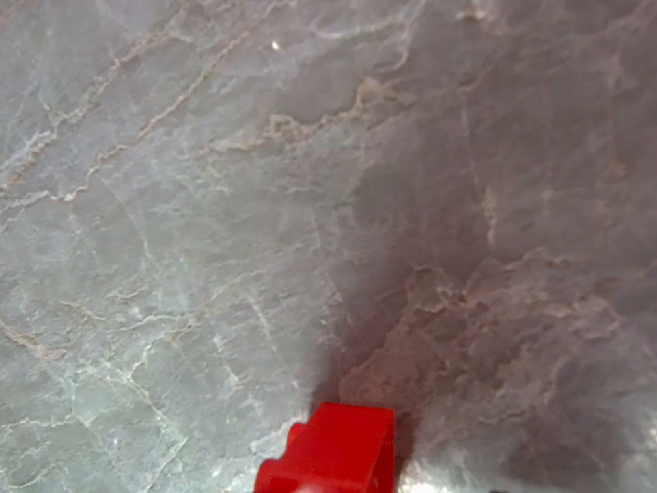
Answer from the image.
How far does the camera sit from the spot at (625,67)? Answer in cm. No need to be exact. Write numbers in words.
nine centimetres
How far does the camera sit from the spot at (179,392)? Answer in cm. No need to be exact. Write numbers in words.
thirteen centimetres
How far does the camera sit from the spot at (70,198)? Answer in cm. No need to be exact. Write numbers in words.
thirteen centimetres
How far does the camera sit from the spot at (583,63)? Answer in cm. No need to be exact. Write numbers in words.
nine centimetres
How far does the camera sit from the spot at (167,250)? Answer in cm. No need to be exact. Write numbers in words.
thirteen centimetres
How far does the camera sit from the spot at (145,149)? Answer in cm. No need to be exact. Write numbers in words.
twelve centimetres
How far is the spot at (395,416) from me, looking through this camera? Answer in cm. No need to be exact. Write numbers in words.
eleven centimetres
